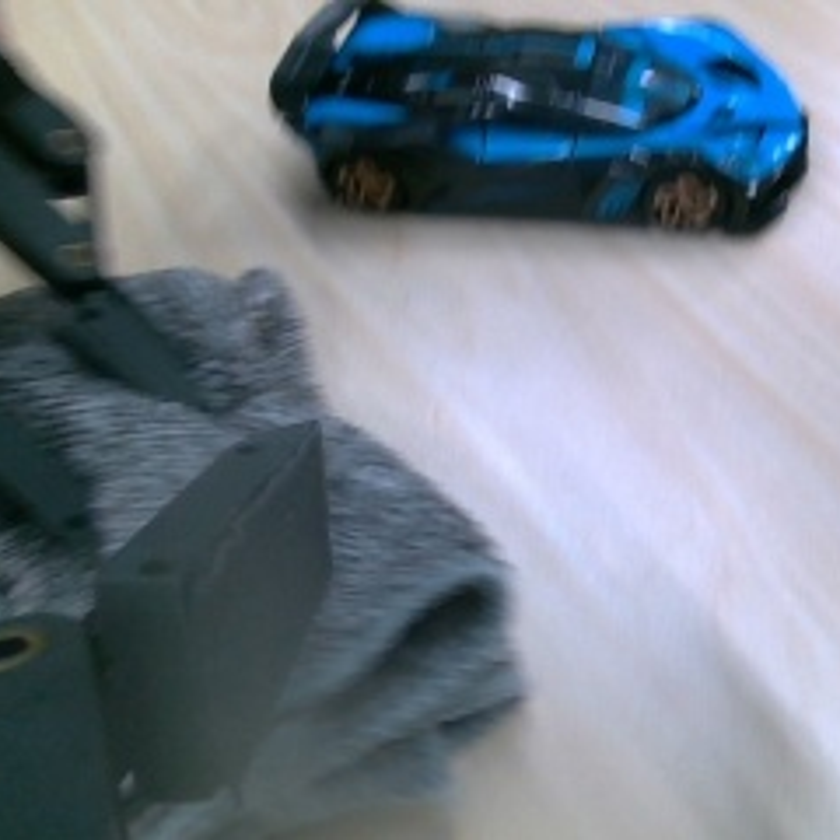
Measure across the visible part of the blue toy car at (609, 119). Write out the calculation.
Physical span ~ 14.6 cm
Endpoints: (273, 101), (805, 131)
Apparent span = sqrt((805 - 273)**2 + (131 - 101)**2) = 533 px
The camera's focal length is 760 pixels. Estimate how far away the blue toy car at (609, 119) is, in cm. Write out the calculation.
Distance = focal length * physical span / apparent span = 760 * 14.6 / 533 = 20.8 cm
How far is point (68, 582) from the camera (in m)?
0.13
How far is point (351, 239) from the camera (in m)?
0.22
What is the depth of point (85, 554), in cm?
13.1
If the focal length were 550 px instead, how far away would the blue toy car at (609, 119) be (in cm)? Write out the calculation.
Distance = focal length * physical span / apparent span = 550 * 14.6 / 533 = 15.1 cm
